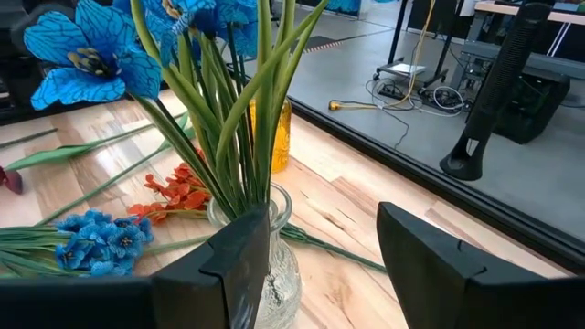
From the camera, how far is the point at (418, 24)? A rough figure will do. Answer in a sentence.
The picture puts the point at (418, 24) at a depth of 12 ft.

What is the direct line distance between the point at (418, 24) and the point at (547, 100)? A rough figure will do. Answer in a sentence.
A string stretched from the point at (418, 24) to the point at (547, 100) would measure 6 ft.

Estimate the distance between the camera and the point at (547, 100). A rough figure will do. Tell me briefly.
The camera depth at the point at (547, 100) is 7 ft.

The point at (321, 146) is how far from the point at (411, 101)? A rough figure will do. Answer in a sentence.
distance from the point at (411, 101) to the point at (321, 146) is roughly 8 ft

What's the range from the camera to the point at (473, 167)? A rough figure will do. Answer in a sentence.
In this image, the depth of the point at (473, 167) is roughly 6 ft.

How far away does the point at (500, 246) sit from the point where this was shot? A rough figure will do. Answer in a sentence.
The range from the camera to the point at (500, 246) is 1 ft.

